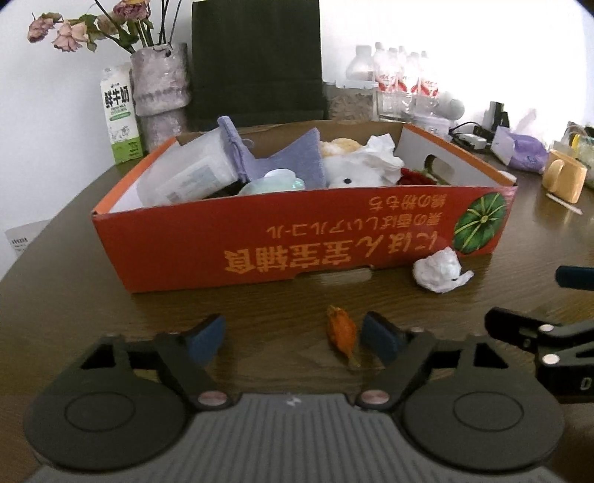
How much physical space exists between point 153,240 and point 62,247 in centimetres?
22.1

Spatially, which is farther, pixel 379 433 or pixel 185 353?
pixel 185 353

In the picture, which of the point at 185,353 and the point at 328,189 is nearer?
the point at 185,353

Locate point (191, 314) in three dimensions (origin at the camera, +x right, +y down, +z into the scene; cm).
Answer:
(-7.2, 4.5, 17.8)

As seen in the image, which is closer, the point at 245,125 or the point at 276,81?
the point at 276,81

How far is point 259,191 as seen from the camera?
0.18 metres

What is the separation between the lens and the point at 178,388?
0.06 m

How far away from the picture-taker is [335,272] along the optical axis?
0.679 feet

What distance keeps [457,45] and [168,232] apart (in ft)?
2.68

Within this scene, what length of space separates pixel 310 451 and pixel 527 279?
10.14 inches

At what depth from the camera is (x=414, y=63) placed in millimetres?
519

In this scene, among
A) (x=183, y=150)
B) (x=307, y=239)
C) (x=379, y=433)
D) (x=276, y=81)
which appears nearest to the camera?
(x=379, y=433)

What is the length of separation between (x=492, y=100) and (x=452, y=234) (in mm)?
754

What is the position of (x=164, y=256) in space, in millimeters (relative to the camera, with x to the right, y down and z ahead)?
(-87, 6, 170)

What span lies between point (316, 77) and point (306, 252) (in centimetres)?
43.5

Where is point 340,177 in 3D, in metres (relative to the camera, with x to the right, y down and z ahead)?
(0.041, -0.065, 0.243)

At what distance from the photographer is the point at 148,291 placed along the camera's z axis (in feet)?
0.63

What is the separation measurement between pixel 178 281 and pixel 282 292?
76 millimetres

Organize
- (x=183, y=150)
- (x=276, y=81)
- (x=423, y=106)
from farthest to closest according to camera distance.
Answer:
1. (x=423, y=106)
2. (x=276, y=81)
3. (x=183, y=150)

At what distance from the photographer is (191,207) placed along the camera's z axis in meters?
0.15

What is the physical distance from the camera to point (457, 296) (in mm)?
181

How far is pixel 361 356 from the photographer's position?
0.488 ft

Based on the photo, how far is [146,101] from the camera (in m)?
0.45
